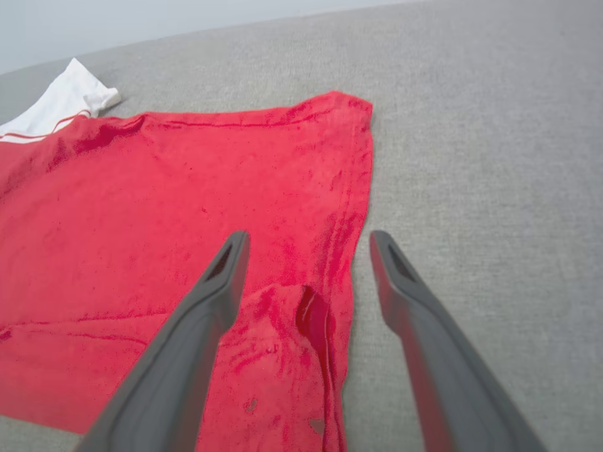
Q: Which is more close to camera, the spot at [546, 97] or the spot at [564, 294]? Use a full sentence.
A: Of the two, the spot at [546, 97] and the spot at [564, 294], the one nearest the camera is the spot at [564, 294].
Q: Range to the spot at [478, 244]? Use a full sentence.
A: In this image, the depth of the spot at [478, 244] is roughly 17.3cm.
Q: how far behind the spot at [194, 325], depth-wise, is the spot at [316, 324]? Use a full sentence.
A: The extra depth of the spot at [316, 324] over the spot at [194, 325] is 9.4cm.
Q: The spot at [286, 280] — depth? Use a full sentence.
A: The z-distance from the camera to the spot at [286, 280] is 18.1cm.
Q: How far from the camera would you say the spot at [357, 403] is? Use a full sentence.
A: The z-distance from the camera to the spot at [357, 403] is 15.1cm.
